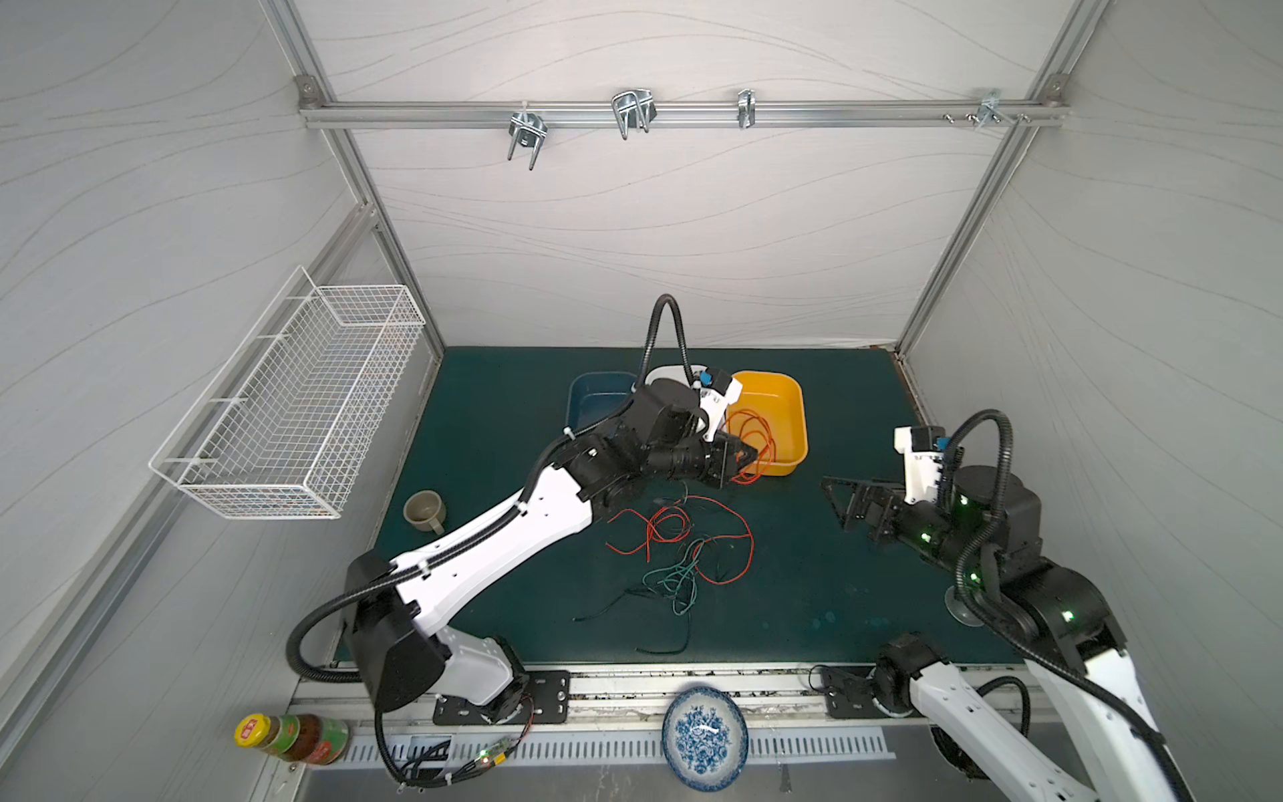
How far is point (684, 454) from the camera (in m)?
0.582
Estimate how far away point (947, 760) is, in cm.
70.2
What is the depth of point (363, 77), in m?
0.801
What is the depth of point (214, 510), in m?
0.582
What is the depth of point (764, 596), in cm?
85.4
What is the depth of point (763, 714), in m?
0.740
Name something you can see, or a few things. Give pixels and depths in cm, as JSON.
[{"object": "sauce bottle yellow cap", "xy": [303, 737], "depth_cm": 61.9}, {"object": "metal crossbar rail", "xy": [312, 111], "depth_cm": 77.8}, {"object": "tangled black cables", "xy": [644, 587], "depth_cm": 85.5}, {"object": "blue white patterned plate", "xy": [706, 741], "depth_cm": 70.9}, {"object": "aluminium front rail", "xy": [595, 694], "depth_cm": 76.1}, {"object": "beige mug", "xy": [423, 510], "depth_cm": 93.0}]
